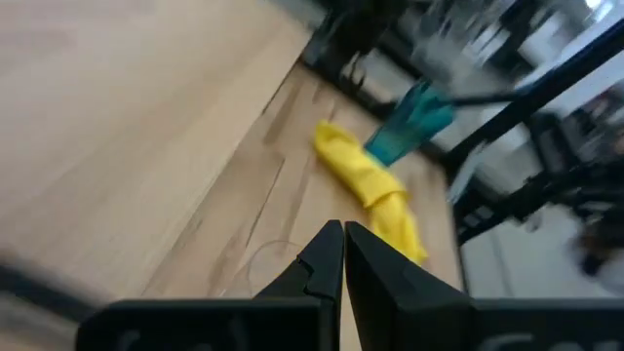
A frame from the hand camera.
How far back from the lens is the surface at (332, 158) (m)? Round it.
0.46 meters or so.
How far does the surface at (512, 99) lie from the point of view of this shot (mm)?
Roughly 664 millimeters from the viewpoint.
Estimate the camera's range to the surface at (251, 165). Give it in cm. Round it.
I'd estimate 37 centimeters.
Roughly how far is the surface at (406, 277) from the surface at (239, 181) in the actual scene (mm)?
It comes to 305 millimeters.
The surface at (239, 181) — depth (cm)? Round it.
About 35 centimeters.
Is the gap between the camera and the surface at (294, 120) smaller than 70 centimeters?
Yes
